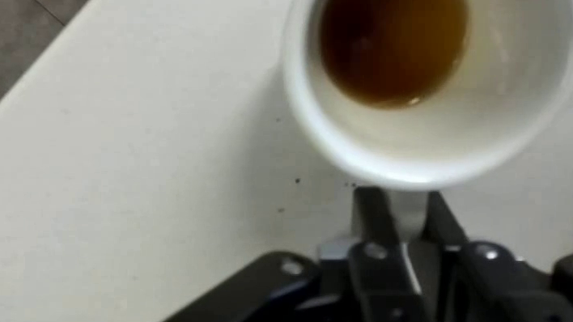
### Camera-to-white counter seen at <129, 205> range in m? No need to be exact.
0.18

### Point <282, 175> and the handle seen at <409, 213>: distance in m? No need to be exact.
0.05

### At what distance from the camera does the handle seen at <409, 213> appear in m? No need to be exact.
0.15

### Along the viewing direction, how far away is point <282, 175> in m? No need to be exact.
0.18

### From the camera's point of view, is point <447, 251> or point <442, 209> farther away?
point <442, 209>

### Relative to the camera, is point <372, 213> nearer than point <180, 60>?
Yes.

